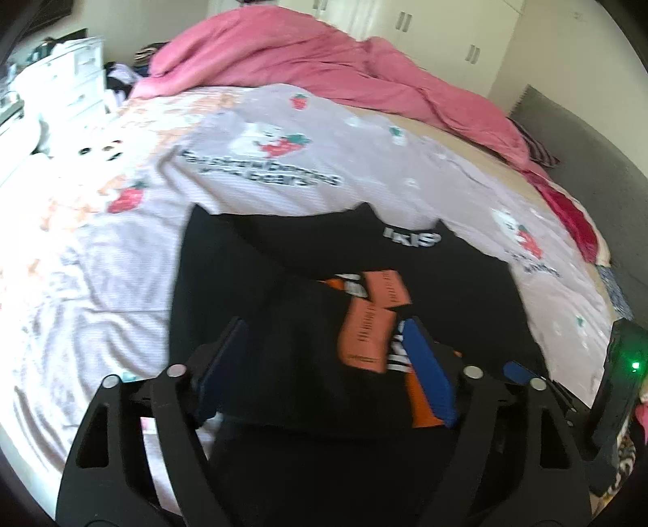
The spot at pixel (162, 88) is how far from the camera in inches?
21.0 in.
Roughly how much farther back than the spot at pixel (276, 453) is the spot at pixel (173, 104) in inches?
15.2 in.
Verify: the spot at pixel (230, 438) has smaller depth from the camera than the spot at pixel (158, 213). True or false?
True.
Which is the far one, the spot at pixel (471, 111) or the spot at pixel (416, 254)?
The spot at pixel (471, 111).
